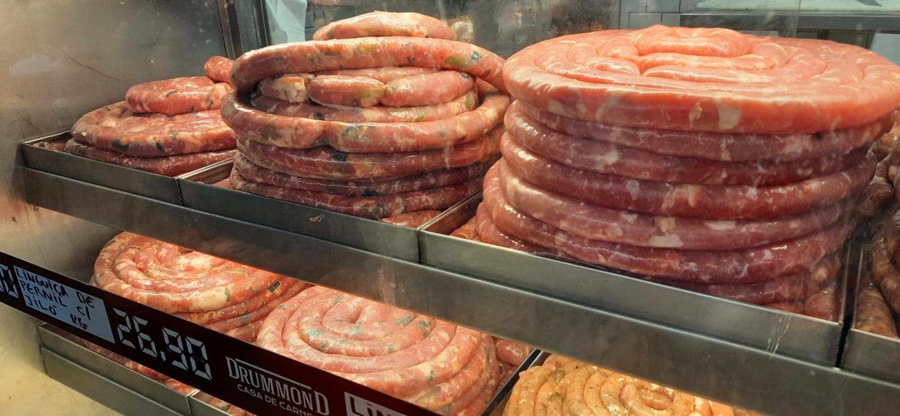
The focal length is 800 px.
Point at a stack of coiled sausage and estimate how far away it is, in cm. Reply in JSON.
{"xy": [368, 118], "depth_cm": 73.2}
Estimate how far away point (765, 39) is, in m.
0.632
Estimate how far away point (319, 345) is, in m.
0.867
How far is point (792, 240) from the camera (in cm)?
58.0
